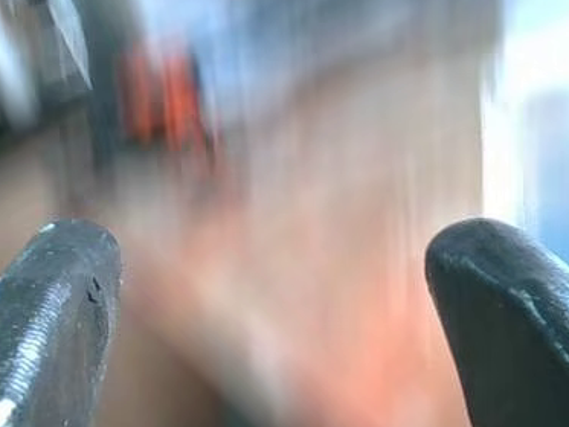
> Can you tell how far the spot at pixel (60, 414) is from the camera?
around 0.066 meters
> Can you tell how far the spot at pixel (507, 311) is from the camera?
around 0.078 meters
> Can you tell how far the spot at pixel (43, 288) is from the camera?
around 0.070 meters
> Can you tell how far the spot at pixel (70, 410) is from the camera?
around 0.069 meters
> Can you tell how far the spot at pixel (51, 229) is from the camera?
around 0.091 meters
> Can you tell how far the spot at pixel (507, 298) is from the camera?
around 0.079 meters
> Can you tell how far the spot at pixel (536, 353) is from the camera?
around 0.072 meters
